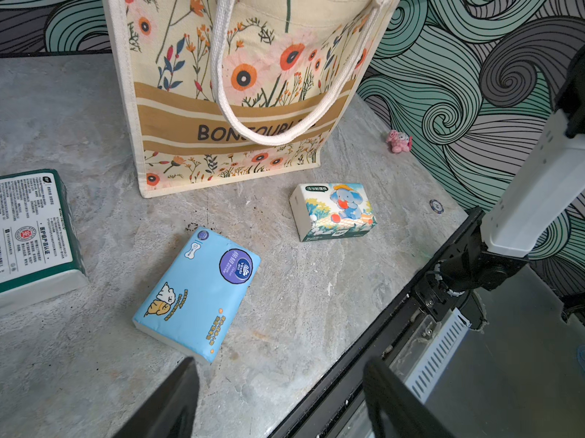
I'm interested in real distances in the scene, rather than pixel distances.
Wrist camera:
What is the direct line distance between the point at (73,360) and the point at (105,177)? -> 245 millimeters
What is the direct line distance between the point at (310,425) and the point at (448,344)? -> 298 millimeters
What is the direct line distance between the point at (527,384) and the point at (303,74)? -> 661 millimeters
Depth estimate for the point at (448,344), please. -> 460 millimeters
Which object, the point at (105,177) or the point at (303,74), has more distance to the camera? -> the point at (105,177)
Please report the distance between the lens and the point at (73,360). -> 267 millimeters
